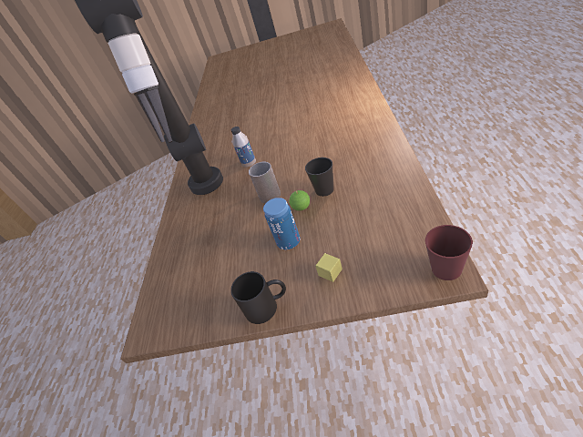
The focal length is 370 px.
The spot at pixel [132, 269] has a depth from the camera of 2.404 m.
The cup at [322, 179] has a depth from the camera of 1.058 m.
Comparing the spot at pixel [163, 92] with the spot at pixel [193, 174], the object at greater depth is the spot at pixel [193, 174].
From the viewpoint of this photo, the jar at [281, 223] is 0.922 m away.
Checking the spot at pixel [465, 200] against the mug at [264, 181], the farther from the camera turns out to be the spot at pixel [465, 200].
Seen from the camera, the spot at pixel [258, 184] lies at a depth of 1.105 m.
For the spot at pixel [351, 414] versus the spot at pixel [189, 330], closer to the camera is the spot at pixel [189, 330].
